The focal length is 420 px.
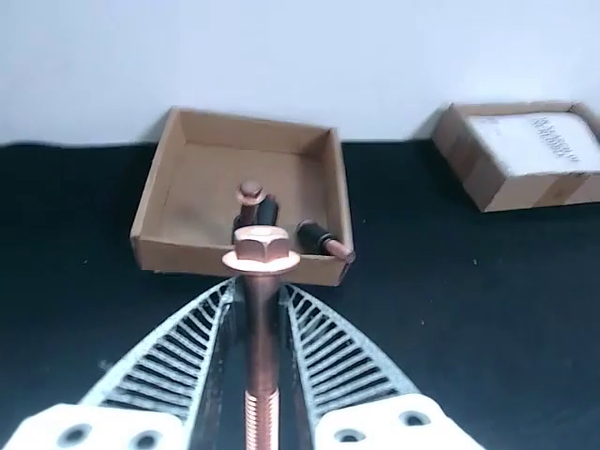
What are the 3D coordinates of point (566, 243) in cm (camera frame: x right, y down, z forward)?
(29.6, 1.6, 46.9)

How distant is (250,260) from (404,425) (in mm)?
63

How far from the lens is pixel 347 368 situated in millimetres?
91

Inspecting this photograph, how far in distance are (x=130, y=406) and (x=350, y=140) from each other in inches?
21.48

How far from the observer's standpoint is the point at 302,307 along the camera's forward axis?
11.2 cm

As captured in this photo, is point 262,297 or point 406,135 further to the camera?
point 406,135

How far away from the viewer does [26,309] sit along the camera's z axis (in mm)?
345

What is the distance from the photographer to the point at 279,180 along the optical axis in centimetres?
49.2

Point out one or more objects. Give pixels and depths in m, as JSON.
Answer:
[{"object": "cardboard box", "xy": [192, 258], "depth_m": 0.373}, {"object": "bolt", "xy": [261, 327], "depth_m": 0.125}]

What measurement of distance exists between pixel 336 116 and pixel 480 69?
18.3 centimetres

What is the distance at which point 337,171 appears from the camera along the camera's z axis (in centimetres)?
45.3

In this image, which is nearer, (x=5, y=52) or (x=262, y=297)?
(x=262, y=297)

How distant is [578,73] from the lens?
1.764 feet

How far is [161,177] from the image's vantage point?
0.433 m

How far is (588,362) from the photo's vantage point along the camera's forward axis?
0.353 metres

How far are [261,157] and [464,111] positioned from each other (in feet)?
0.877

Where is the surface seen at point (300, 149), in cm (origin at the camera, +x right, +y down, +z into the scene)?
(0.2, -9.9, 52.8)

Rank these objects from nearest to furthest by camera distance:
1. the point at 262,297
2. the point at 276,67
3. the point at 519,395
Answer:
the point at 262,297, the point at 519,395, the point at 276,67
